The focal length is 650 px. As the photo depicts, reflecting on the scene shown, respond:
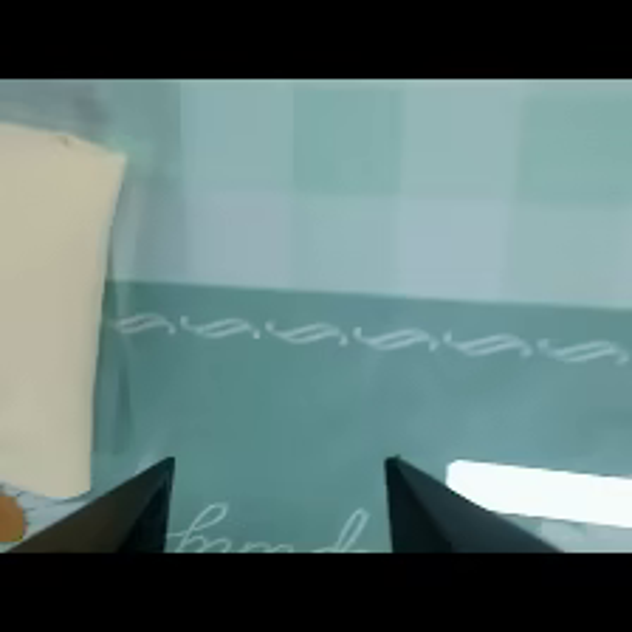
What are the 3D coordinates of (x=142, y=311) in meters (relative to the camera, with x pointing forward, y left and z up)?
(0.279, 0.057, 0.017)

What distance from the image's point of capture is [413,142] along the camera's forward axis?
0.797 feet

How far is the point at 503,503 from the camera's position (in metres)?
0.303

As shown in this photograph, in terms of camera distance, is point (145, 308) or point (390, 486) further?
point (145, 308)

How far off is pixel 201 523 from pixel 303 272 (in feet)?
0.466

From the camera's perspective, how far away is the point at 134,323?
0.925 ft

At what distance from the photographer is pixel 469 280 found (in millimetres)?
261

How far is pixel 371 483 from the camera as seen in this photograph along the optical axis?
0.995ft

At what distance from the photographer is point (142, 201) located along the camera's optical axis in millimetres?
258

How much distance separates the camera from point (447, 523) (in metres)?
0.147

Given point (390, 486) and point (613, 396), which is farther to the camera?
point (613, 396)

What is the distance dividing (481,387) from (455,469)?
0.043 meters

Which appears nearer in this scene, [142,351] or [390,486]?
[390,486]

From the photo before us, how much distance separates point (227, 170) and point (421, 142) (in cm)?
7.5

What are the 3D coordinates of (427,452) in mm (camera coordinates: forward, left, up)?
(294, -70, -46)

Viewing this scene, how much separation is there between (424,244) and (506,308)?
0.144 ft

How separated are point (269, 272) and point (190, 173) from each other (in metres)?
0.050

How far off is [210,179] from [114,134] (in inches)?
1.57

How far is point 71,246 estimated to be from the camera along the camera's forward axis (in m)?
0.268

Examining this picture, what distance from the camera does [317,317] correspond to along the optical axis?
273mm

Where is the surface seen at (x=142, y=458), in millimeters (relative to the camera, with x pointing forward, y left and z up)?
(313, 64, -52)
